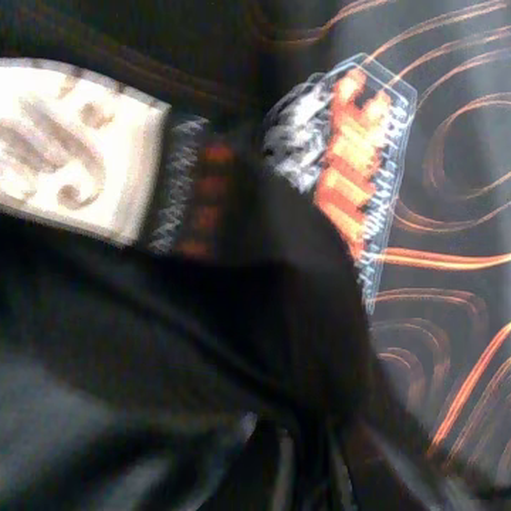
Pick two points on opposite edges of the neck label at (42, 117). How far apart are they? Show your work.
Actual size ≈ 3.4 cm
Endpoints: (14, 213), (59, 63)
Size in the image = √((59 − 14)² + (213 − 63)²) = 157 px
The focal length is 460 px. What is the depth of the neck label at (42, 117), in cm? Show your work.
Distance from the camera = focal length × actual size / size in the image = 460 × 3.4 / 157 = 10.0 cm
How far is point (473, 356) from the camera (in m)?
0.175
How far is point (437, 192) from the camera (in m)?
0.157
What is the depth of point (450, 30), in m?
0.151
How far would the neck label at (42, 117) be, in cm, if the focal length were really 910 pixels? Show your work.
Distance from the camera = focal length × actual size / size in the image = 910 × 3.4 / 157 = 19.7 cm
